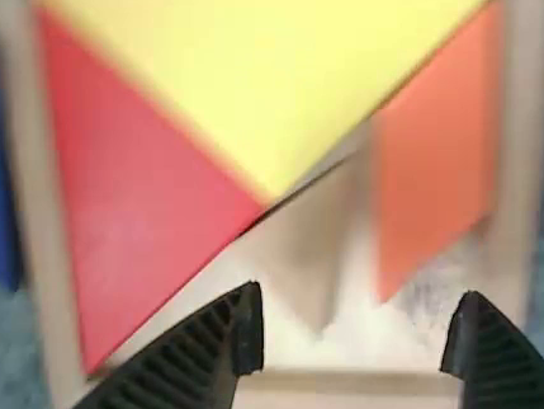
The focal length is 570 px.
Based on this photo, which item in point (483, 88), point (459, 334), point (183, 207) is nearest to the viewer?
point (459, 334)

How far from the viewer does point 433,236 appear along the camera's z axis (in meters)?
0.146

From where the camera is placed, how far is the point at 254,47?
0.139m

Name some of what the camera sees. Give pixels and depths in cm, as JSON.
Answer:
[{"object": "yellow triangle", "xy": [272, 59], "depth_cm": 13.9}, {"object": "square wooden tray", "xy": [543, 97], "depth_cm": 13.4}, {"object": "red triangle", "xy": [132, 198], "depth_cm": 15.6}]

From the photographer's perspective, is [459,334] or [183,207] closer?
[459,334]

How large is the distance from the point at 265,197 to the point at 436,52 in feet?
0.179

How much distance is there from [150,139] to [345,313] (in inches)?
2.74

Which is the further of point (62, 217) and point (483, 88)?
point (62, 217)

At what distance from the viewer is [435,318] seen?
0.501 ft

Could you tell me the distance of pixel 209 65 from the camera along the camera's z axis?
5.57 inches

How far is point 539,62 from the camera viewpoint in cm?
13.1

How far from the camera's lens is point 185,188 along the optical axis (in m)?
0.153

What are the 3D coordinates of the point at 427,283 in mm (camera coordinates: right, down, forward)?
(41, 21, 150)

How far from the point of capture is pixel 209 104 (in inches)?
5.69

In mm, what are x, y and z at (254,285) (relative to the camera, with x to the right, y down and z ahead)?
(-4, 17, 122)

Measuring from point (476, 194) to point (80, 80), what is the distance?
0.338 ft

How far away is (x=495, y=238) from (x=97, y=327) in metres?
0.112

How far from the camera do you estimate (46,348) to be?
0.551 feet
